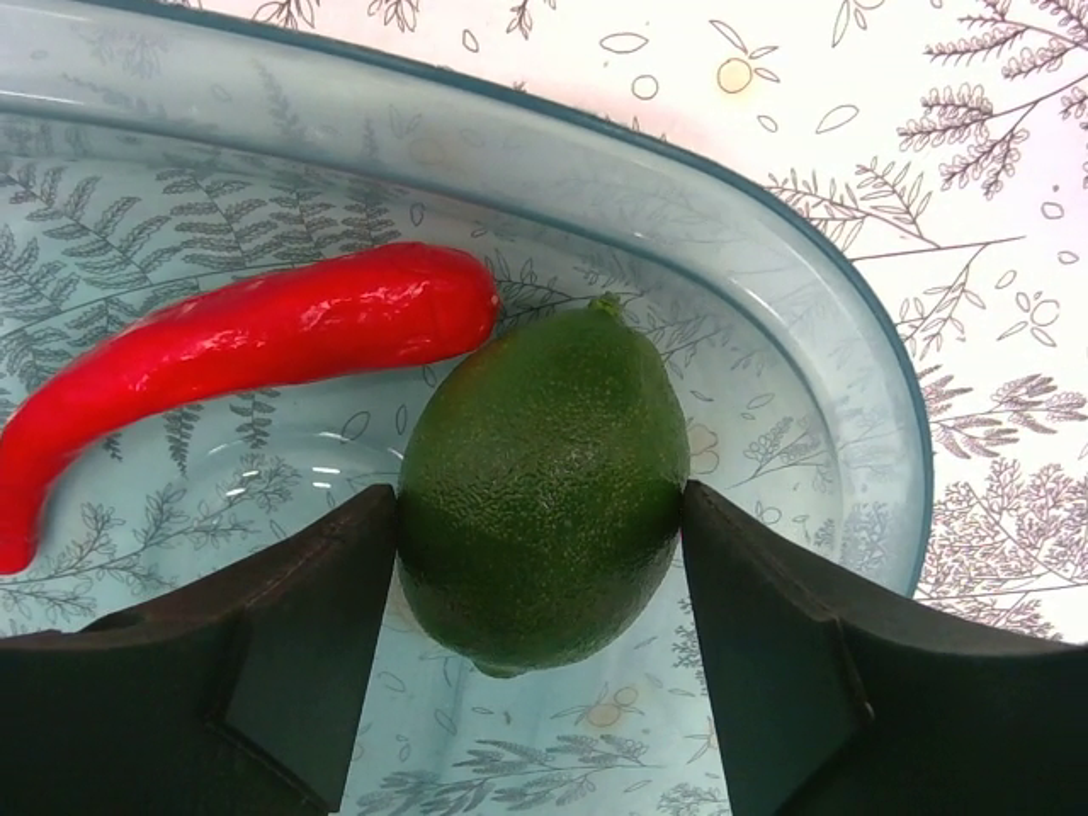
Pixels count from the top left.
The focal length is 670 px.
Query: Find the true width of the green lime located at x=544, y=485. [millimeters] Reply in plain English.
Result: The green lime located at x=544, y=485 is approximately 66 millimeters in width.
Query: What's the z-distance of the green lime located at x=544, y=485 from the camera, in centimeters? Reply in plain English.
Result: The camera is separated from the green lime located at x=544, y=485 by 12.6 centimeters.
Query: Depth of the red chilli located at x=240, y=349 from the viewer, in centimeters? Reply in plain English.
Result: The z-distance from the camera to the red chilli located at x=240, y=349 is 14.8 centimeters.
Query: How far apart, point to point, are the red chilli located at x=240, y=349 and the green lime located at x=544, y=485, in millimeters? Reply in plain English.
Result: The actual distance between the red chilli located at x=240, y=349 and the green lime located at x=544, y=485 is close to 76 millimeters.
